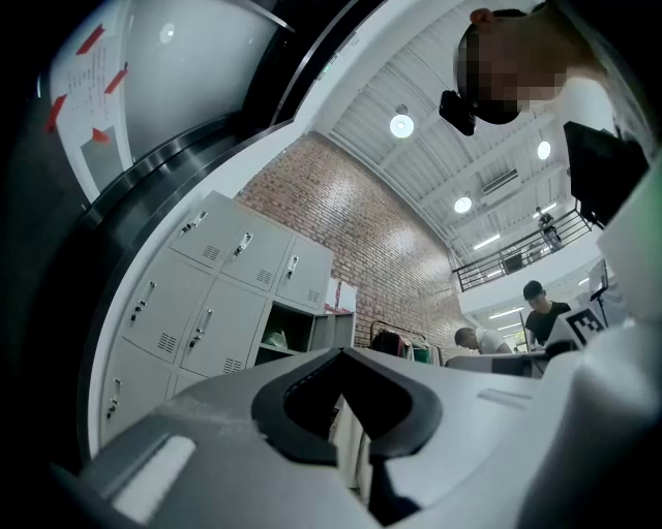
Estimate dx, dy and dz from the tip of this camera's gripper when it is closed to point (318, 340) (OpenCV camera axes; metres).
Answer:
(-0.080, 0.295, 0.585)

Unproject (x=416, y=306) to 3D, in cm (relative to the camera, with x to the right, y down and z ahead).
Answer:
(125.3, 59.6, 216.3)

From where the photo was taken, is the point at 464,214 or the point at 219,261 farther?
the point at 464,214

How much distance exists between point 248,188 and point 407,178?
324.1 cm

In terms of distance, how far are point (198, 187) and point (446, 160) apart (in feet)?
13.29

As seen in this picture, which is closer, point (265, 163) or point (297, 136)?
point (265, 163)

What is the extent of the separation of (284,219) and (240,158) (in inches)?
25.64

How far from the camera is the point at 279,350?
0.68m

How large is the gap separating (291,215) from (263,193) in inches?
13.87

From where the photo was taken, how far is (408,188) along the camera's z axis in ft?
10.52

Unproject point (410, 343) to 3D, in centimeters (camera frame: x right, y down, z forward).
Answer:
(60.9, 61.0, 109.6)

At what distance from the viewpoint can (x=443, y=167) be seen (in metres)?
2.62

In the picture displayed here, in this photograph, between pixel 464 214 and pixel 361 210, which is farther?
pixel 464 214

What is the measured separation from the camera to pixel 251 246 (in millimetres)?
755

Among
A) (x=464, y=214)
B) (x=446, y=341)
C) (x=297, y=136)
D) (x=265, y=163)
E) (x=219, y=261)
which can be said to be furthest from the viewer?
(x=464, y=214)

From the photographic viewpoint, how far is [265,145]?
1160 millimetres

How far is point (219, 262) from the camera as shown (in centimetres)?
63.3

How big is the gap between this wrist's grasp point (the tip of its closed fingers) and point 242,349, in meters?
0.66

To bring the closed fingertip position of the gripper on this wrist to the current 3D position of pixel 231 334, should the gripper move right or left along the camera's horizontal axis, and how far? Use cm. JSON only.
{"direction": "left", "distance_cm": 43.6}

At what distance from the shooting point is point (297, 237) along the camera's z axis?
0.94m

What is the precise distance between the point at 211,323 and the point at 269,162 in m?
1.80

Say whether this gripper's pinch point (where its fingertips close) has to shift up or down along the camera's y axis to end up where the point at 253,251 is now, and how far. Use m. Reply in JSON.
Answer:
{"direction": "up", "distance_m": 0.133}

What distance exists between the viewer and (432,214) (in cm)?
351.4

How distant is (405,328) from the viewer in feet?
6.08

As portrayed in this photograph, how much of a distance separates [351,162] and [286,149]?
56.16 inches

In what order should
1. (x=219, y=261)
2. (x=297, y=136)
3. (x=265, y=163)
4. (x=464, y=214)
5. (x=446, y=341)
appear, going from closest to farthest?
(x=219, y=261)
(x=265, y=163)
(x=297, y=136)
(x=446, y=341)
(x=464, y=214)

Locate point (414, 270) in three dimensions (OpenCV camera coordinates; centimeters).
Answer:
(137.9, 5.4, 248.8)
